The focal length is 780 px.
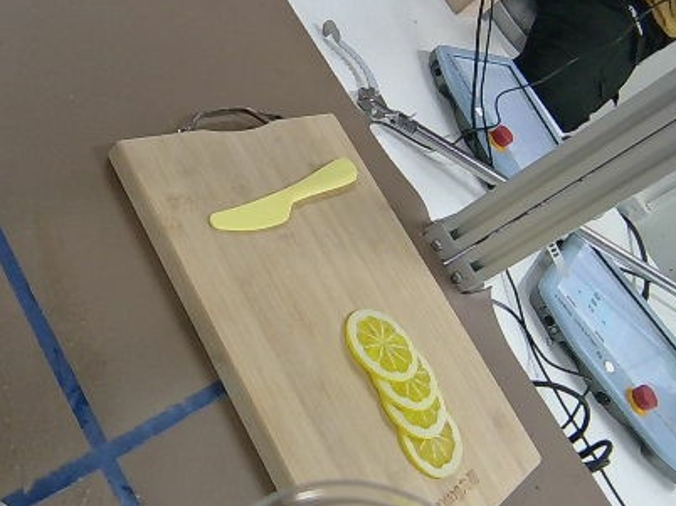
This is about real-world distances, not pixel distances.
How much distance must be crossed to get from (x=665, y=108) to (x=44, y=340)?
439mm

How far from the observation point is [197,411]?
45.8 centimetres

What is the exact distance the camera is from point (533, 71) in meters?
1.42

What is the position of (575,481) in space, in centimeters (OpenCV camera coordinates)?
(19.4, 18.7, 67.3)

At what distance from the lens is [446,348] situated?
61.6cm

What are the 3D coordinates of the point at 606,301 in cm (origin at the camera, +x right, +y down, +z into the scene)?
(34.7, 6.2, 105.2)

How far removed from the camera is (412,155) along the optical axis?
0.97 m

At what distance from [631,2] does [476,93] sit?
63.3cm

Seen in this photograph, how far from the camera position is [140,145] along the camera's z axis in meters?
0.50

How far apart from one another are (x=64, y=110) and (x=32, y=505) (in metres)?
0.25

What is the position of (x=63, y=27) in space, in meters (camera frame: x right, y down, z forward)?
(-0.196, -0.161, 0.532)

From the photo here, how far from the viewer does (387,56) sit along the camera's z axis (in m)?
1.06

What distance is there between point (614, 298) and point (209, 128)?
69.0 centimetres

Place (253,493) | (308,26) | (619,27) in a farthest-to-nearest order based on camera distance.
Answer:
(619,27) → (308,26) → (253,493)

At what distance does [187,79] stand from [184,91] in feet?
0.04

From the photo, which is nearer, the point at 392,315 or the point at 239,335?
the point at 239,335

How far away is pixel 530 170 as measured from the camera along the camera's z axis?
2.058 ft

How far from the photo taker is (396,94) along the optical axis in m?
1.02

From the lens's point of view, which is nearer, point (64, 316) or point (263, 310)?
point (64, 316)

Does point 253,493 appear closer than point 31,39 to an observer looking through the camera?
Yes

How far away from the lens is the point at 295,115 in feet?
2.18

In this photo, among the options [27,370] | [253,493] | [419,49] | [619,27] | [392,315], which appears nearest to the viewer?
[27,370]

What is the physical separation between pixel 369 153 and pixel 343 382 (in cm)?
24.9
